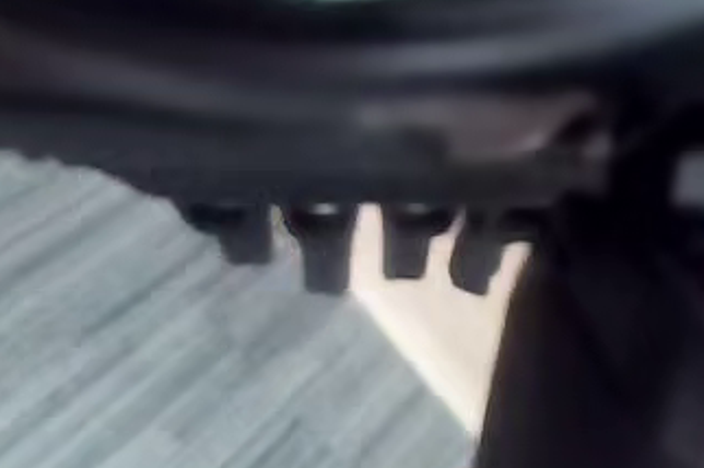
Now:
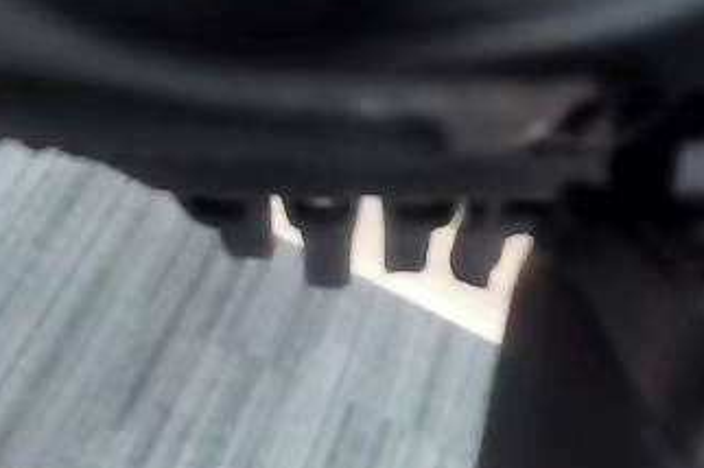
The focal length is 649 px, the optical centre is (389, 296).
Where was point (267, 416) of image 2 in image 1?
[219, 394]
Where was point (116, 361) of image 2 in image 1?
[105, 283]
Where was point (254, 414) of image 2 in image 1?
[208, 387]
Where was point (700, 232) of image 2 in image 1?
on the gripper
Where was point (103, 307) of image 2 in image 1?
[117, 229]
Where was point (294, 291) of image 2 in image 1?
[294, 291]
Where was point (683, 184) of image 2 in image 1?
on the gripper
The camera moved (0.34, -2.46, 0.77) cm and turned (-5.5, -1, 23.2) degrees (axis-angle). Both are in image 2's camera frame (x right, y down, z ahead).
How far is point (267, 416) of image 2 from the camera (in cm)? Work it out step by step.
Same point in image 1: (219, 394)
Lens distortion: small
Corrected for the turn = (219, 394) rotated by (5.5, 1, -23.2) degrees = (272, 388)
Disparity in y = 388 - 416 = -28 px
Pixels from centre = 388 - 296 = 92 px
Depth = (focal length · move down - pixels from centre · move ahead) / disparity = (649 · (-2.46) - 92 · 0.77) / (-28) = (-1596.54 - 70.84) / (-28) = -1667.38 / (-28) = 59.5 cm
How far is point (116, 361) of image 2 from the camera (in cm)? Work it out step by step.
Same point in image 1: (105, 283)
Lens distortion: small
Corrected for the turn = (105, 283) rotated by (5.5, 1, -23.2) degrees = (124, 332)
Disparity in y = 332 - 361 = -29 px
Pixels from centre = 332 - 296 = 36 px
Depth = (focal length · move down - pixels from centre · move ahead) / disparity = (649 · (-2.46) - 36 · 0.77) / (-29) = (-1596.54 - 27.72) / (-29) = -1624.26 / (-29) = 56.0 cm
